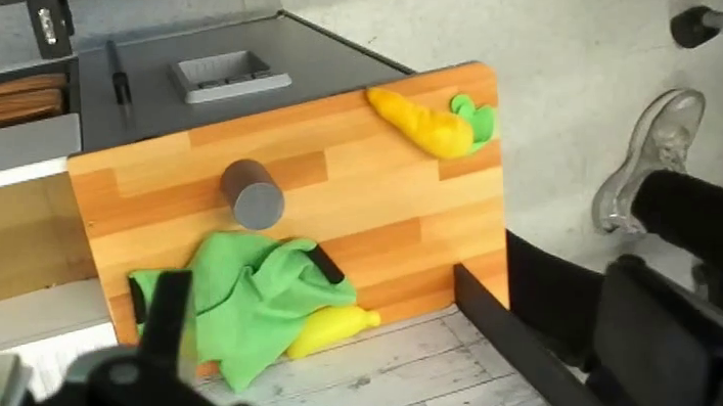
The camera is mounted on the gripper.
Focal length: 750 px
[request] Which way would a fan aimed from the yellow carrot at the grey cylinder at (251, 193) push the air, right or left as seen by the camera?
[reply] left
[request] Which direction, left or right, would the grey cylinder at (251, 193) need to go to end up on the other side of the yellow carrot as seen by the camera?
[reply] right
